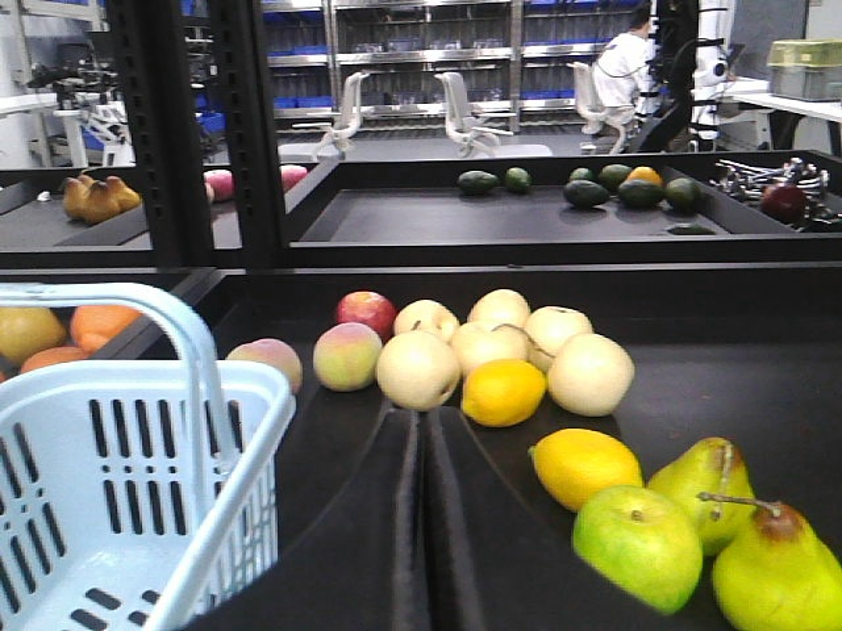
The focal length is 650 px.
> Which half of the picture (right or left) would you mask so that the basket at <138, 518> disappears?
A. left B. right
A.
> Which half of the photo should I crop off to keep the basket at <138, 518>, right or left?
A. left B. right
B.
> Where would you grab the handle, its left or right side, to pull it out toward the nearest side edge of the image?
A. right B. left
B.
